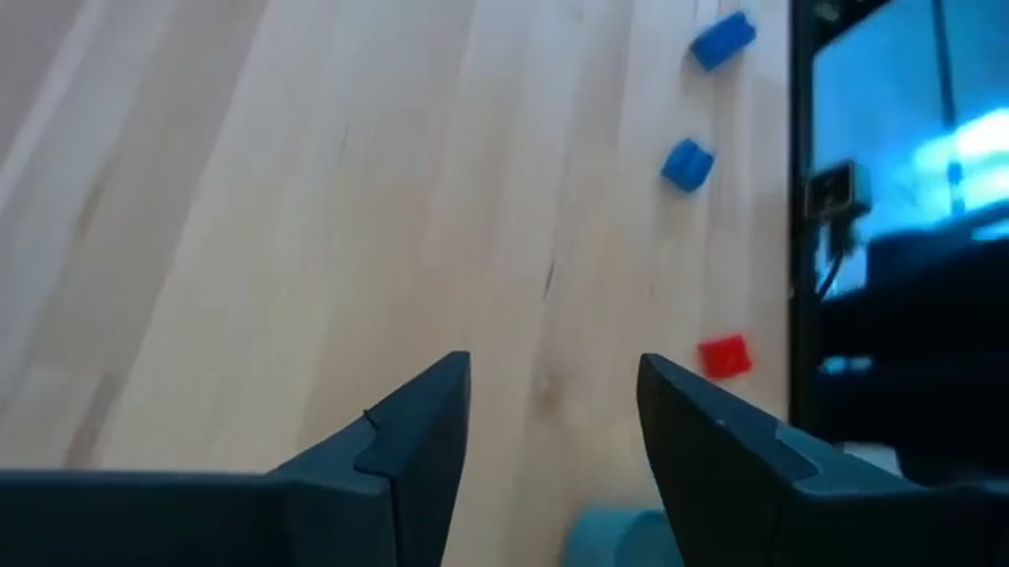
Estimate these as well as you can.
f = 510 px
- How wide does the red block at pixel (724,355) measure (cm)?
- Something like 3.9 cm.
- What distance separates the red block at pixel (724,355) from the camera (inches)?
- It's roughly 15.8 in from the lens.
